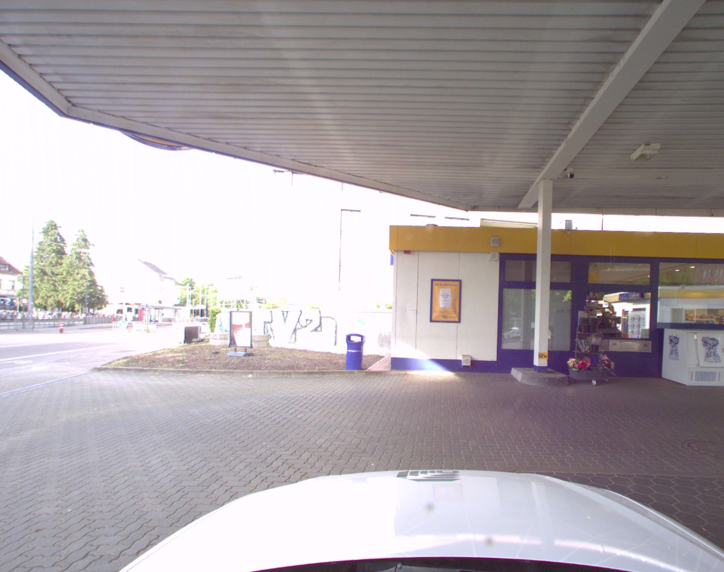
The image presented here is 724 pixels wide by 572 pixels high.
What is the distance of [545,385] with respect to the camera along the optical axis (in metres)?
7.13

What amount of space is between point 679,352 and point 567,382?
2.76 metres

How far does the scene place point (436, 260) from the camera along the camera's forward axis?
30.5 ft

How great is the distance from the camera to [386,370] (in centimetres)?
923

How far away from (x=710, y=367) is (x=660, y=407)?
2.84m

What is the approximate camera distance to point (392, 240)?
30.9 ft

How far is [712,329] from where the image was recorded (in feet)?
25.2

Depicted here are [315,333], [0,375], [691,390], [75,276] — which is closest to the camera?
[691,390]

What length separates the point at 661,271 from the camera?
1000 cm

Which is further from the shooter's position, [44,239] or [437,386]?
[44,239]

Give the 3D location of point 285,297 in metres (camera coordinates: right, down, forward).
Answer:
(-7.51, 1.31, 40.62)

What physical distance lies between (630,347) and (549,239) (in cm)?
324

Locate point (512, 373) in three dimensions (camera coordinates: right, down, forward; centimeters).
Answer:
(359, 205, 846)

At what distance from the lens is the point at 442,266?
9.27 metres

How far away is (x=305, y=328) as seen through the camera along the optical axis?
695 inches

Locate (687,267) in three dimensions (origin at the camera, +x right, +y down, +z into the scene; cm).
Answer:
(884, -56, 915)

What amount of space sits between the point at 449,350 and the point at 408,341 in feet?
3.44

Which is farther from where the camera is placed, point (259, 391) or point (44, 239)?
point (44, 239)

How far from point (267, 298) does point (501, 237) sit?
32745 millimetres

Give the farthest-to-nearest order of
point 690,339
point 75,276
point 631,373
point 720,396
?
point 75,276
point 631,373
point 690,339
point 720,396

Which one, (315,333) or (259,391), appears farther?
(315,333)

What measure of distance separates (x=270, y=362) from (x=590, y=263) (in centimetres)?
927

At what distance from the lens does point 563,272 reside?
877 cm
